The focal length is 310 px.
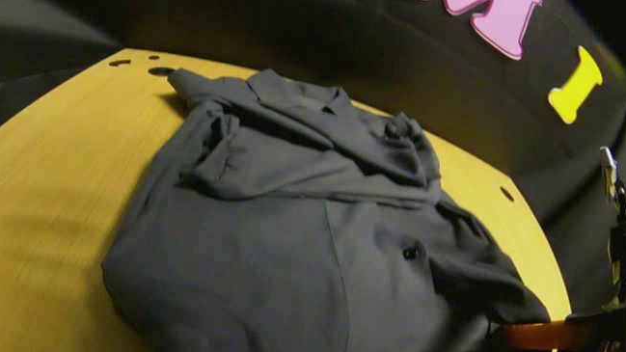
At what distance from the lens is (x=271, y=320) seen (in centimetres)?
18.8

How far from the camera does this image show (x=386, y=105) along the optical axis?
0.682 meters

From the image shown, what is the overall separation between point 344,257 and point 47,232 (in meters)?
0.251

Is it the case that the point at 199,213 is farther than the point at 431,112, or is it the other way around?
the point at 431,112

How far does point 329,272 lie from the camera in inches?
9.65

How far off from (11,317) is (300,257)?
0.225 m

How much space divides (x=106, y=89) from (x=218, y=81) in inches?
6.88

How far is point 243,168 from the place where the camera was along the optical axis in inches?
11.26

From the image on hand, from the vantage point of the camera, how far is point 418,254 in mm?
306

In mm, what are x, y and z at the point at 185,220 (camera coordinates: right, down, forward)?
(-99, 39, 224)

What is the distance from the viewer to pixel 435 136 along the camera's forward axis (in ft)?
2.406

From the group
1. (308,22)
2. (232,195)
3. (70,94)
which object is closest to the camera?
(232,195)

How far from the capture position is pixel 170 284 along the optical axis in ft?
0.580

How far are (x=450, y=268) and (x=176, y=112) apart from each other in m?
0.396

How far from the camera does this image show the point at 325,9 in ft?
1.609

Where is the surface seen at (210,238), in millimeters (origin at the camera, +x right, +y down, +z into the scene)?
(-78, 54, 222)

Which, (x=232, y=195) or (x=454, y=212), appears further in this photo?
(x=454, y=212)
